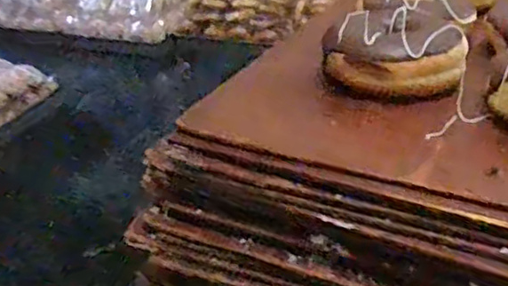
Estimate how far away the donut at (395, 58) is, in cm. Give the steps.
Opposite edges: (322, 50), (469, 50)
Physical span ~ 10.3 cm
Apparent span = 469 - 322 = 147 px
Focal length ~ 640 px
Depth = focal length * physical span / apparent span = 640 * 10.3 / 147 = 44.8 cm
